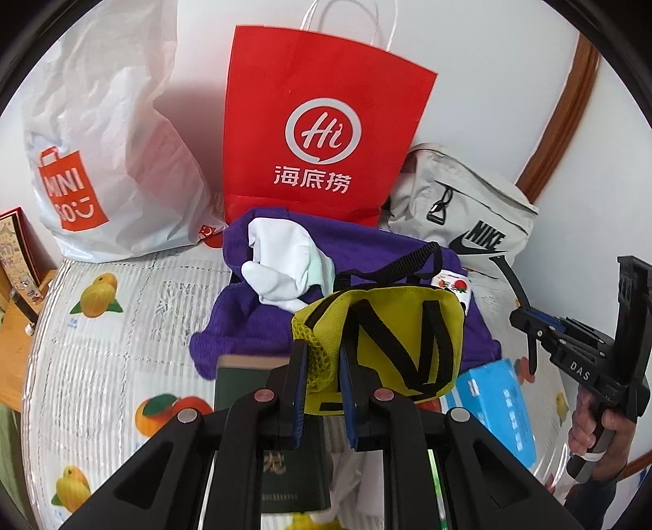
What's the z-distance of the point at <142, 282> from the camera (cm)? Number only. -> 24.7
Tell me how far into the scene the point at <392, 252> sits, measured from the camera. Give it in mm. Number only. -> 372
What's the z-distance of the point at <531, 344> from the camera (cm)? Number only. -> 17.3
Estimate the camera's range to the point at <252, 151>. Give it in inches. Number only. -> 10.0
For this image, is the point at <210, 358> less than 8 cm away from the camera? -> No.
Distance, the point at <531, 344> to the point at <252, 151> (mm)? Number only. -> 365
